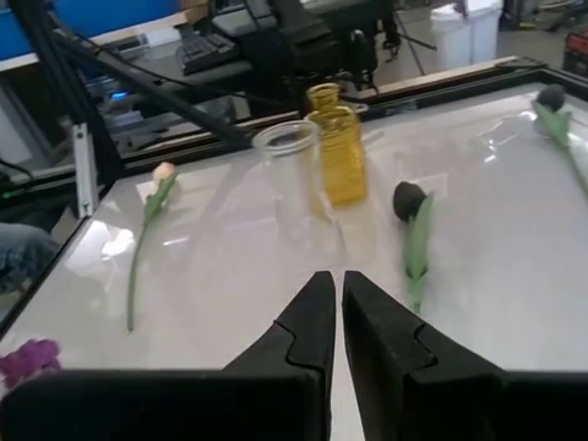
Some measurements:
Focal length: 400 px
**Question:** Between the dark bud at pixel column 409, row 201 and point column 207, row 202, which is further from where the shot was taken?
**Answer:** It's point column 207, row 202.

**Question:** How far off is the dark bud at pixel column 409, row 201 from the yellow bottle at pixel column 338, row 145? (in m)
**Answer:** They're about 0.098 m apart.

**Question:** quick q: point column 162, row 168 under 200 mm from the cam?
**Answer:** No

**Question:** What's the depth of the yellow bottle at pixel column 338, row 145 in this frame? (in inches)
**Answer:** I'd estimate 16.5 in.

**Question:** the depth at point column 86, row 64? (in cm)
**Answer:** Point column 86, row 64 sits about 57.6 cm away.

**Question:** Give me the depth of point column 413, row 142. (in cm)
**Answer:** 55.5 cm from the camera.

